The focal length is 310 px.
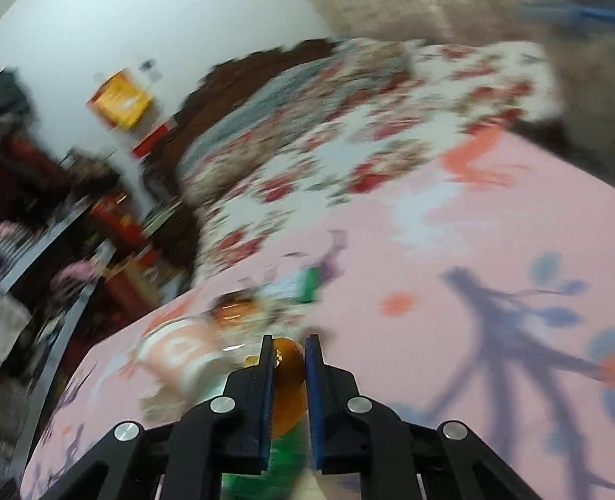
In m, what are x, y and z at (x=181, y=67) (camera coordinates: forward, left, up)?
(1.869, 0.903, 1.373)

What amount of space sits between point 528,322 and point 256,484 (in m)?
0.23

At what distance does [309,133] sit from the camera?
4.376 ft

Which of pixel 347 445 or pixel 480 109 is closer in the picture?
pixel 347 445

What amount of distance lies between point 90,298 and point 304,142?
1336mm

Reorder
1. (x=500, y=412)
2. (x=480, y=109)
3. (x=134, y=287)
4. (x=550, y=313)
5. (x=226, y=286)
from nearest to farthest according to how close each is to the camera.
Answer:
(x=500, y=412) → (x=550, y=313) → (x=226, y=286) → (x=480, y=109) → (x=134, y=287)

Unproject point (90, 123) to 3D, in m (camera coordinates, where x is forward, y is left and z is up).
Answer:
(1.799, 1.627, 1.018)

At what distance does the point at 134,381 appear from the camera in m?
0.41

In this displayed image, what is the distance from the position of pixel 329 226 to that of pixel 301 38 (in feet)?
7.31

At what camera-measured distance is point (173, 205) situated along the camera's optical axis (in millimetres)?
1916

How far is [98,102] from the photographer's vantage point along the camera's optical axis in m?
1.73

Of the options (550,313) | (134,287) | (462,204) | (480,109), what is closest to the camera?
(550,313)

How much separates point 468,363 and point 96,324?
74.05 inches

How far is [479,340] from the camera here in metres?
0.20

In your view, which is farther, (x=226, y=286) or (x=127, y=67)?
(x=127, y=67)

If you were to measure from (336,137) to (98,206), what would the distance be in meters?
1.62

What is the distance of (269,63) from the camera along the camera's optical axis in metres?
2.00

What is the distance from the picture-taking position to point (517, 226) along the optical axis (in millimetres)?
261

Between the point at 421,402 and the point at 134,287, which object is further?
the point at 134,287

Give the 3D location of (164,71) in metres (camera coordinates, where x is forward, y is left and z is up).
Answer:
(1.839, 1.028, 1.346)

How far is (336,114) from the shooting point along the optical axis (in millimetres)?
1348

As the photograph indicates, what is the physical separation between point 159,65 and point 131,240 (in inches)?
52.20

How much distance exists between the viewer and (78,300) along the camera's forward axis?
4.047 ft
